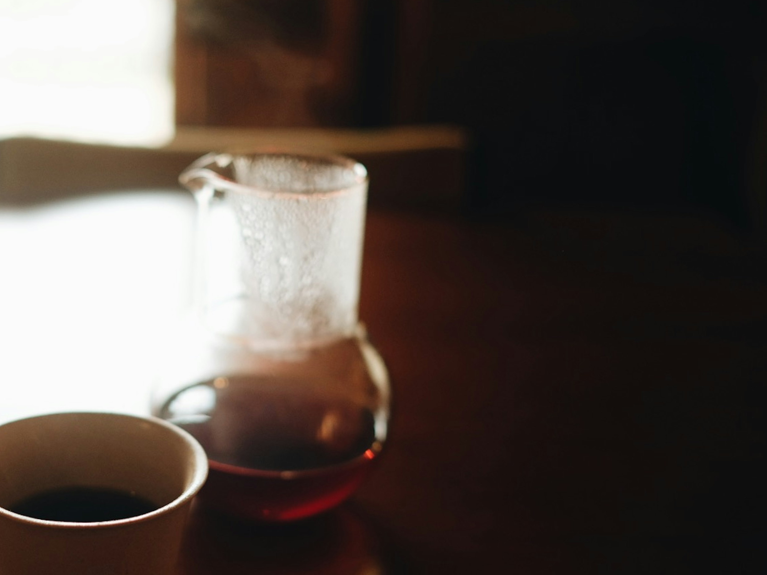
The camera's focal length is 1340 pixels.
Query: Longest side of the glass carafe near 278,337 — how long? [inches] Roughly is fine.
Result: 6 inches or so.
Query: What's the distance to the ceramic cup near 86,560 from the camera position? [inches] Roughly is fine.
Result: Roughly 16 inches.
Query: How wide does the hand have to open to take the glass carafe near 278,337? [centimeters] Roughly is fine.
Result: 7 centimeters
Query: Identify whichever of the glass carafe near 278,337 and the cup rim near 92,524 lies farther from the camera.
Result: It would be the glass carafe.
